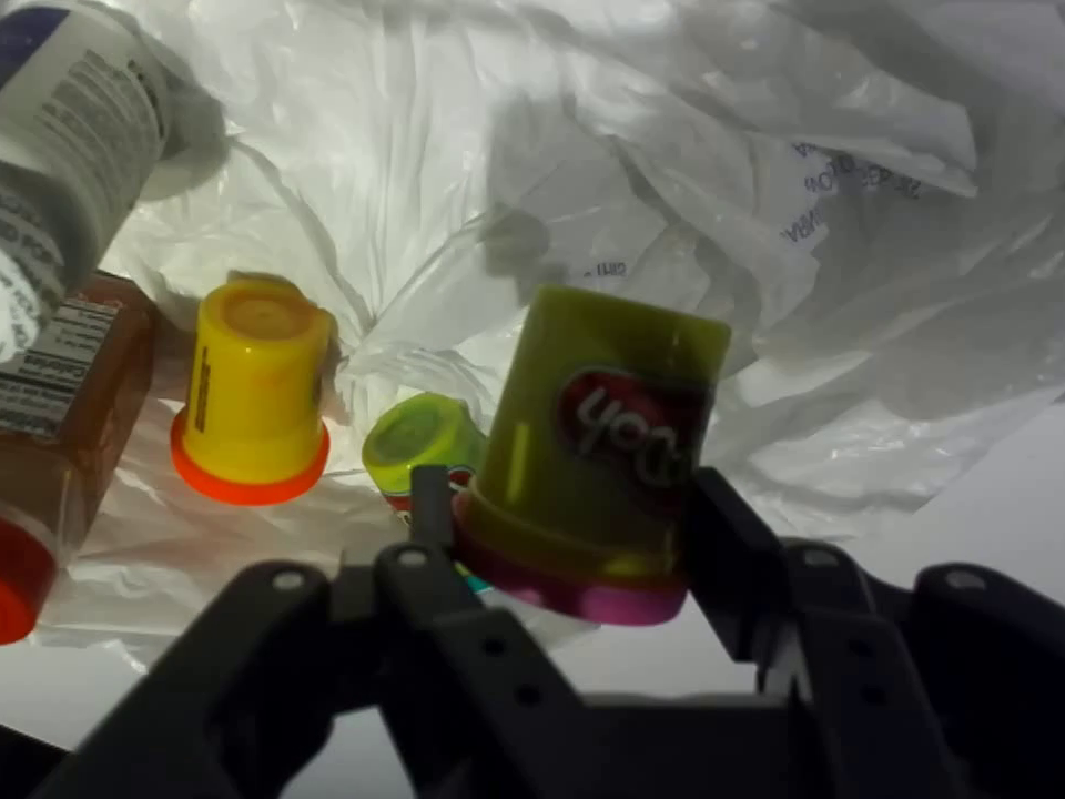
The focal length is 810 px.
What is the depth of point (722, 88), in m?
0.18
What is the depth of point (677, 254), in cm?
21.8
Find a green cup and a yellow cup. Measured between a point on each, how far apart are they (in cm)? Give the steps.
Green cup: pixel (419, 438), depth ~ 26.0 cm
Yellow cup: pixel (259, 390), depth ~ 23.3 cm
Gap across the image ~ 4.9 cm
Depth gap = 26.0 - 23.3 = 2.7 cm
Distance = sqrt(gap across the image**2 + depth gap**2) = sqrt(4.9**2 + 2.7**2) = 5.6 cm
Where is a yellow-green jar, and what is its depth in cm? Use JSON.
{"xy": [604, 433], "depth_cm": 14.1}
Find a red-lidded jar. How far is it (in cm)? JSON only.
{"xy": [26, 444], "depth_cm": 20.7}
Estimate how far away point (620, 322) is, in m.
0.14
